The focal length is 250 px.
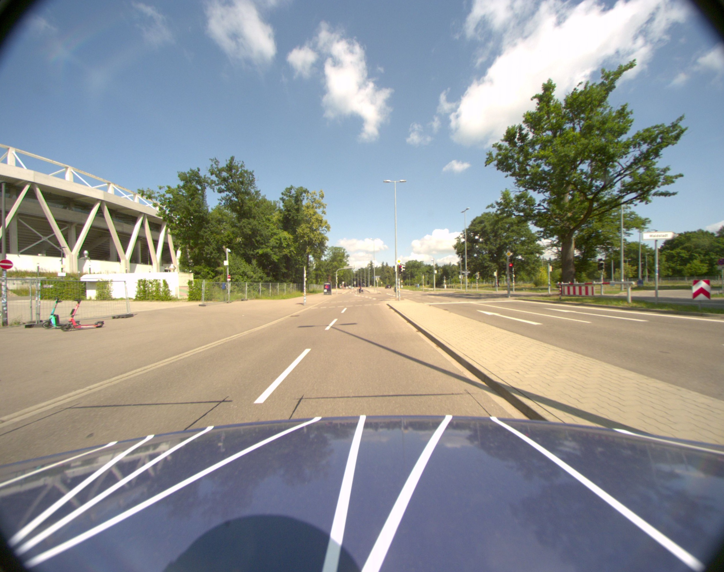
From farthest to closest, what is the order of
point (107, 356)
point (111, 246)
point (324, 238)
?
point (111, 246), point (324, 238), point (107, 356)

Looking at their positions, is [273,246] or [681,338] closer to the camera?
[681,338]

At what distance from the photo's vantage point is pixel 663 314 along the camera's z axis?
9950 mm

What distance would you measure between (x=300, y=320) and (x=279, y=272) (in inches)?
1375

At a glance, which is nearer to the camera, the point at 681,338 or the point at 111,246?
the point at 681,338

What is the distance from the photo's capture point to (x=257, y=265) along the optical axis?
32870 mm

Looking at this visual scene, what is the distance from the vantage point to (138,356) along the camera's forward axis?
6674 millimetres

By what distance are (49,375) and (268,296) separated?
2957 centimetres

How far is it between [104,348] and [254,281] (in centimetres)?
2588

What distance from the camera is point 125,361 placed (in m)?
6.20

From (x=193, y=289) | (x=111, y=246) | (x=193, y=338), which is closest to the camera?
(x=193, y=338)

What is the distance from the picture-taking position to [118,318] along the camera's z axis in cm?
1331

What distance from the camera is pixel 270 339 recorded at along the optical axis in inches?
340

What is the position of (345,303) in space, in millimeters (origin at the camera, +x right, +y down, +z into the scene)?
(-1774, 1377, 24510)

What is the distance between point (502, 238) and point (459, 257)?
37.5ft

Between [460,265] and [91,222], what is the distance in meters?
87.0

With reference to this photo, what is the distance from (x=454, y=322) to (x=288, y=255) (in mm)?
41438

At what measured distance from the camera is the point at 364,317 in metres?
13.6

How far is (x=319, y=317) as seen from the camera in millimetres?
14128

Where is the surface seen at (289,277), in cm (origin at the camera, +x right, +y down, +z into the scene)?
(-1492, -227, 5143)

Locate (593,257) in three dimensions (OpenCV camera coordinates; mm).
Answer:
(31938, -4386, 35305)

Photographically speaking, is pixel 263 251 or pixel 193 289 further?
pixel 263 251

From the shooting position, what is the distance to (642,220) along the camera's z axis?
33.4m
